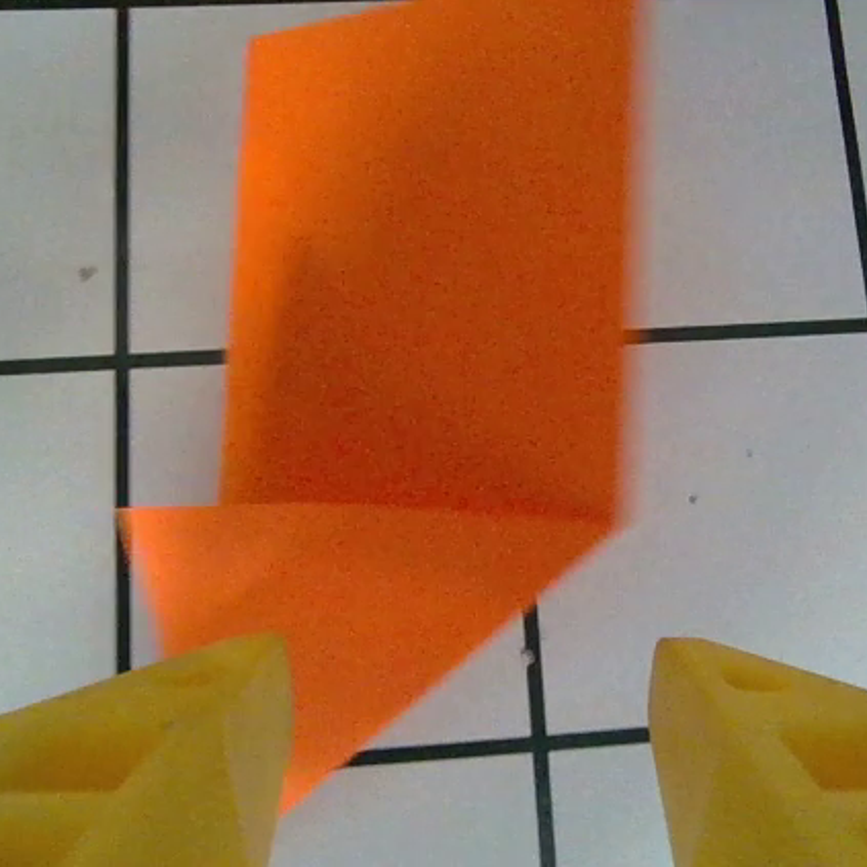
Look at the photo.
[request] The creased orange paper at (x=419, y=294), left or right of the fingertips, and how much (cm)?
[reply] 1.1 left
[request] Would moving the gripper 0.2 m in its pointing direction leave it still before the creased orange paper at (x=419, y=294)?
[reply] No
